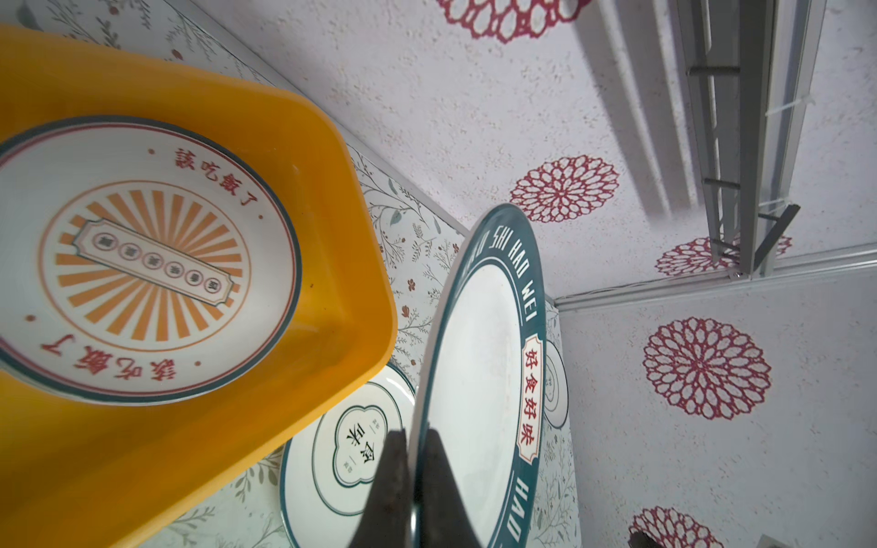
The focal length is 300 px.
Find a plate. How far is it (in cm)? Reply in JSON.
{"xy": [150, 269], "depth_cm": 20.0}
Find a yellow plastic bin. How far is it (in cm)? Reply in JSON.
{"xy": [105, 471], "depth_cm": 19.0}
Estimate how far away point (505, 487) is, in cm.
18.4
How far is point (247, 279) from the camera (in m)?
0.24
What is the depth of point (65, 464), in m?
0.18
